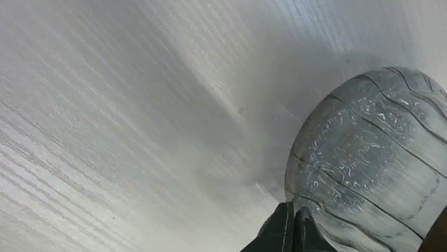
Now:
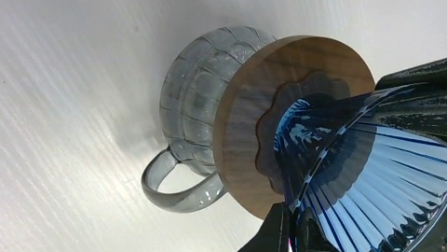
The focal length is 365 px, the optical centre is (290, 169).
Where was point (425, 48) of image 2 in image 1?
out of view
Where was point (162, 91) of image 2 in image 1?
[281, 174]
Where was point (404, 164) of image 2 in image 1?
out of view
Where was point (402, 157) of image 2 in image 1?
out of view
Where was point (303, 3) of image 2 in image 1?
[442, 7]
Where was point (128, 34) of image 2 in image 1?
[235, 127]
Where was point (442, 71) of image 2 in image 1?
moved
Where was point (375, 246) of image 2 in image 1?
out of view
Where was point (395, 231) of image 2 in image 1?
out of view
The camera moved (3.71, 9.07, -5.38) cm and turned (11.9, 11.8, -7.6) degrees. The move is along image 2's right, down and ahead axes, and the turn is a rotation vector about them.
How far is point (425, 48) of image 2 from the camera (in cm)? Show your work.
In image 1: out of view, so can't triangulate
Depth by eye ≈ 36.8 cm
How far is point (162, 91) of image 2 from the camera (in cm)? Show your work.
In image 1: (281, 174)
Lens distortion: small
Without the rotation = (281, 174) rotated by (-11.9, -11.8, 7.6) degrees = (197, 246)
Parallax in y = 246 − 91 = 155 px
Pixels from centre = 246 − 169 = 77 px
Depth = (focal length × move down − pixels from centre × move ahead) / parallax = (365 × 9.07 − 77 × (-5.38)) / 155 = (3310.55 − (-414.26)) / 155 = 3724.81 / 155 = 24.0 cm
